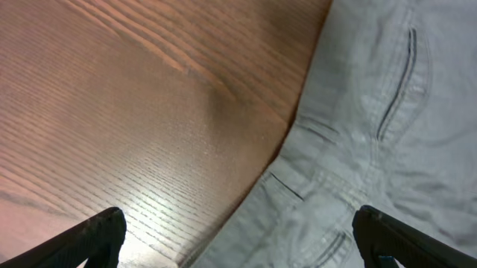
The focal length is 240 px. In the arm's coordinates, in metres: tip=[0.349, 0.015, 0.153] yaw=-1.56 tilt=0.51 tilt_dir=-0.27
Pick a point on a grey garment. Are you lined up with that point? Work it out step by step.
Grey garment: pixel (378, 151)
Where the gripper would land: (215, 170)
Offset right in the picture: about 0.190 m
Offset up in the picture: about 0.021 m
Picture right, in the arm's axes = (cos(yaw), sin(yaw)) = (cos(-1.56), sin(-1.56)) = (0.011, -1.000)
Picture up, in the arm's axes = (-sin(yaw), cos(yaw)) = (1.000, 0.011)
Move = offset right * picture right + offset up * picture up = 0.190 * (0.011, -1.000) + 0.021 * (1.000, 0.011) = (0.023, -0.190) m
Goal = tip + move = (0.349, 0.015) + (0.023, -0.190) = (0.372, -0.175) m
Length of the move = sqrt(0.023^2 + (-0.190)^2) = 0.191 m
Lined up (within 0.02 m)? 0.191 >= 0.02, so no
